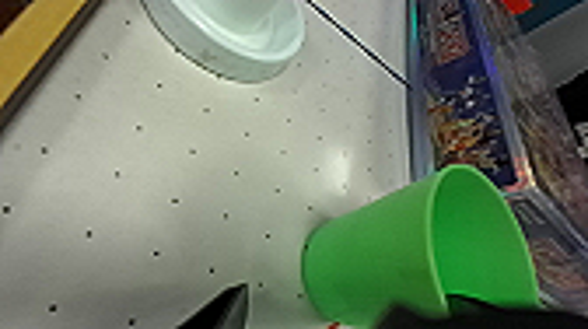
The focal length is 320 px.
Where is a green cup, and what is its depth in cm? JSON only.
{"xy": [428, 246], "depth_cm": 10.4}
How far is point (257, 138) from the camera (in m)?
0.18
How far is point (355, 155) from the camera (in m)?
0.24
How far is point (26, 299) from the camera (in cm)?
10.3
